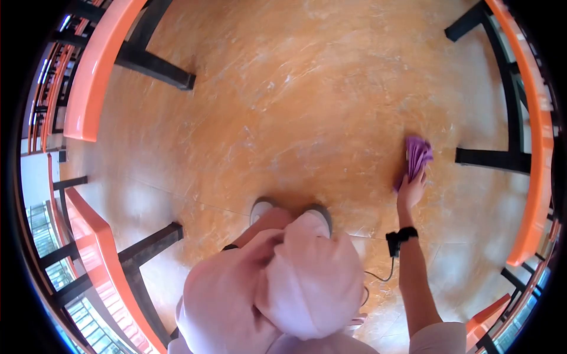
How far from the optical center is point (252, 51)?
0.49 meters

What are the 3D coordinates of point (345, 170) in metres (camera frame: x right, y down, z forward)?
(0.159, -0.023, 0.506)

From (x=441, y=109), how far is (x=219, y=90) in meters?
0.77

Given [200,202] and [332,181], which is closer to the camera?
[332,181]

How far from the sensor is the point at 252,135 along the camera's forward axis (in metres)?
0.52

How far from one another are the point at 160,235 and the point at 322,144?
62.3 centimetres

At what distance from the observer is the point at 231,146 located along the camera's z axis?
0.53 meters

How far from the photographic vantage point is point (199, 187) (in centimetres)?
56.6

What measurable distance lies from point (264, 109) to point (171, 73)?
33.6 cm

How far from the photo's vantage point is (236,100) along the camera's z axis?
1.686ft

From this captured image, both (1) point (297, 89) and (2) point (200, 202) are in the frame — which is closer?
(1) point (297, 89)

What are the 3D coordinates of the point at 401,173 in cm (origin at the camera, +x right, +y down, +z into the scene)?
(34.7, -1.4, 48.8)

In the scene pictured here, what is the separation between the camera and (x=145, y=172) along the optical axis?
1.973 feet

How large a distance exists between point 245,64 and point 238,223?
52.5 cm

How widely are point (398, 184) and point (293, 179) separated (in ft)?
1.08

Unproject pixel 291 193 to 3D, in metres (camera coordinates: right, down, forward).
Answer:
(0.005, 0.044, 0.526)

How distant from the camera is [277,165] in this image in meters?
0.52

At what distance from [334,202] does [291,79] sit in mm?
386

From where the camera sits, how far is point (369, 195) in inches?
19.99

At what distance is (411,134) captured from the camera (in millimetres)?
468
